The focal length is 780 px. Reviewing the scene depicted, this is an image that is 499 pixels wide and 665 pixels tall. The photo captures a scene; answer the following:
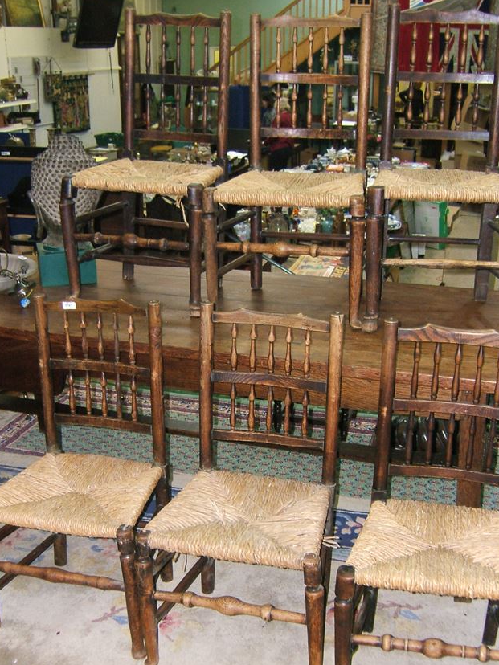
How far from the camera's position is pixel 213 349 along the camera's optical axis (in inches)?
81.3

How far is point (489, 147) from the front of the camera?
2599 mm

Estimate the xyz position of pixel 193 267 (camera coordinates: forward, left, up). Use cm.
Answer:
(265, 19, 22)

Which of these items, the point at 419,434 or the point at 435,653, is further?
the point at 419,434

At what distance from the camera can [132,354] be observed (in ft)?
7.10

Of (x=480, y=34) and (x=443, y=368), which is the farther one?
(x=480, y=34)

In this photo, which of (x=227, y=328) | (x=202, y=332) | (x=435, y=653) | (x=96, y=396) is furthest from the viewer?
(x=96, y=396)

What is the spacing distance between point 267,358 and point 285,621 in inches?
30.4

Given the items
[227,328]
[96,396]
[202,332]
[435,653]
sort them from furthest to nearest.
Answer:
[96,396]
[227,328]
[202,332]
[435,653]

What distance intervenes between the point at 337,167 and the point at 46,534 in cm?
367

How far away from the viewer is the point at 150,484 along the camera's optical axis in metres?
2.09

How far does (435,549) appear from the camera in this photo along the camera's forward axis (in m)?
1.77

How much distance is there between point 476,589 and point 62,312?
174cm

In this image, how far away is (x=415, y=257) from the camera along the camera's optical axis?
16.6 feet

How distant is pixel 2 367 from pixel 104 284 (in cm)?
53

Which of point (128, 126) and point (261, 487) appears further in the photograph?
point (128, 126)

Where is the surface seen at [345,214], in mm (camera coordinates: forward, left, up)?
(4590, -564, 692)

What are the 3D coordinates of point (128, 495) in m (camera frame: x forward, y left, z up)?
(2.03, 0.32, -0.43)

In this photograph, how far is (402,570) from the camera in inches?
66.4

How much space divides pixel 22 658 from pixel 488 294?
6.56ft

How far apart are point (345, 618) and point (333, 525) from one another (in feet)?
1.19

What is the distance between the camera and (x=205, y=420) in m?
2.13

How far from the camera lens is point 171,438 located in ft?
11.0
